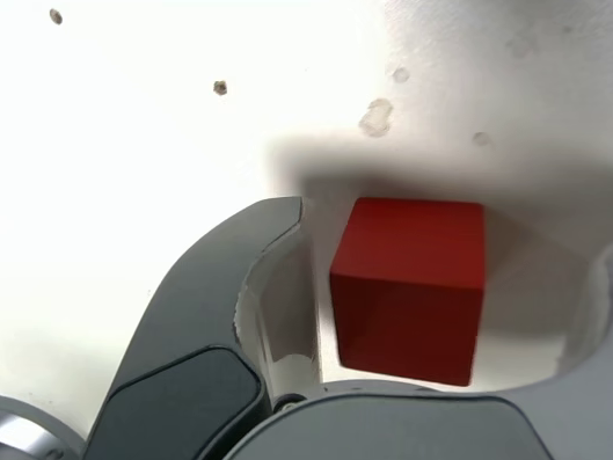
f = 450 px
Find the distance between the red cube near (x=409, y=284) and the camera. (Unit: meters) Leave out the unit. 0.111
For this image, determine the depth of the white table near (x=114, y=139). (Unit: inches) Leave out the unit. 6.6
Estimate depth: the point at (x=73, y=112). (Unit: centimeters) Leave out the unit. 16.6
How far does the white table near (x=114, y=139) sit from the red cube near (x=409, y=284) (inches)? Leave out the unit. 4.8
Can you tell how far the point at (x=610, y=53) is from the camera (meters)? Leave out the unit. 0.108
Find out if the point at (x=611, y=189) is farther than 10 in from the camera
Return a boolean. false
